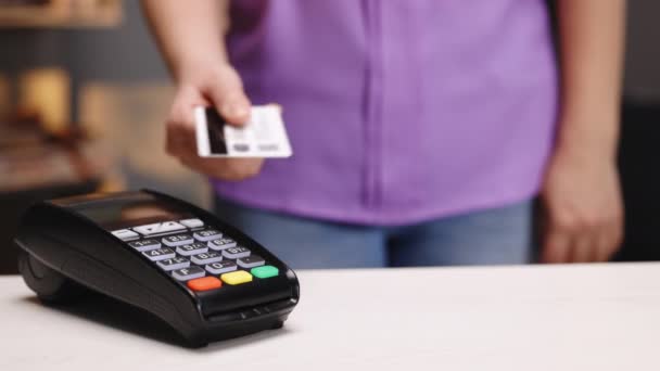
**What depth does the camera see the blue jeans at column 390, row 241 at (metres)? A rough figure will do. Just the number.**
1.35

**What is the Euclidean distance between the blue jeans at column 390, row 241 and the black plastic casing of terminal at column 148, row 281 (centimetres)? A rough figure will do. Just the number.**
52

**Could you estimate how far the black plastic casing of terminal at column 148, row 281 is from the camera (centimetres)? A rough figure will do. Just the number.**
86

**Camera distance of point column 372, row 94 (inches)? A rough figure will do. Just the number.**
51

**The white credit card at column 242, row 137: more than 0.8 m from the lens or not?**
yes

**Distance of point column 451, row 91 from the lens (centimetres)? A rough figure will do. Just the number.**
131

